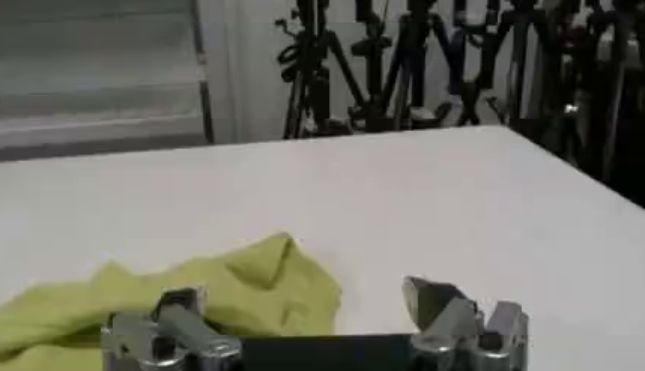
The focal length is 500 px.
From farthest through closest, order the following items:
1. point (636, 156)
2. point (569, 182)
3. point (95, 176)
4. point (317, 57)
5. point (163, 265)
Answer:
point (636, 156)
point (317, 57)
point (95, 176)
point (569, 182)
point (163, 265)

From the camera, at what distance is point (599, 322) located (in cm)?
31.8

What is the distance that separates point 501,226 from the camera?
0.444m

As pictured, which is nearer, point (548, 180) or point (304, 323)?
point (304, 323)

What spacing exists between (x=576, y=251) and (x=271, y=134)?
133.8cm

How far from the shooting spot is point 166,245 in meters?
0.437

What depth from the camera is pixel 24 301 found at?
0.355 metres

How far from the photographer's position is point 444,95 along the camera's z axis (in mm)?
1409

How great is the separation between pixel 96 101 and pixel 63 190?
833 millimetres

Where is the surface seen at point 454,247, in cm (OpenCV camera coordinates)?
(10.8, 5.1, 41.3)

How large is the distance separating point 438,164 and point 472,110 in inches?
33.06

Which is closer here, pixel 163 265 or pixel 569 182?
pixel 163 265

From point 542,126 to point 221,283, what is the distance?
3.576ft

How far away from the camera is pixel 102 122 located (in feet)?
3.596

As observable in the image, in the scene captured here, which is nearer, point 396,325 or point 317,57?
point 396,325

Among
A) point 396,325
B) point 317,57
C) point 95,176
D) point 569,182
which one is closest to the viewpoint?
point 396,325

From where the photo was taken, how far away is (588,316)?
1.064ft

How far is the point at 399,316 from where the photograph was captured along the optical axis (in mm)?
333

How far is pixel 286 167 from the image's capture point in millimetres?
605

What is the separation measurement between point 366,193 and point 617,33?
3.461 ft

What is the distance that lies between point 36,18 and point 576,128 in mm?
1470

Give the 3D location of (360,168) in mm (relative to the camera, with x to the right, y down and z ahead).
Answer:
(43, -19, 588)

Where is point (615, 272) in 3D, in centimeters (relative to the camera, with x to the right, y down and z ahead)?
(21.2, 6.3, 36.9)
